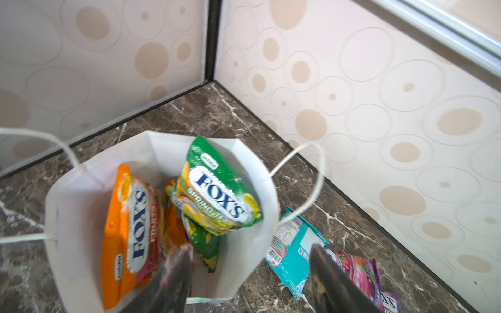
Question: Suppose the frame were flipped horizontally; would the teal packet seen at [294, 238] then be leftward of the green packet seen at [211, 194]?
[1] yes [2] no
Answer: 1

Question: To touch the teal packet seen at [294, 238], would the camera have to travel farther than the green packet seen at [211, 194] is from it?
[1] no [2] yes
Answer: 2

Question: To put a marker next to the green packet seen at [211, 194] on the side farthest from the orange packet seen at [131, 244], should it go on the right or left of the green packet seen at [211, 194] in the photo?
[1] right [2] left
Answer: 1

Question: If the goal is to get the bag seen at [152, 152] nearer the photo's vertical midline, should I tap its left or right side?
[1] left [2] right
Answer: 1

Question: Would a block dropped immediately to the image-right of the orange packet seen at [131, 244] crowd the space between the orange packet seen at [131, 244] and the teal packet seen at [294, 238]?
[1] no [2] yes
Answer: 2

Question: A helper must lay a rope straight from the camera to one object. Which requires the longest rope, the green packet seen at [211, 194] or the teal packet seen at [294, 238]?
[1] the green packet [2] the teal packet
Answer: 2

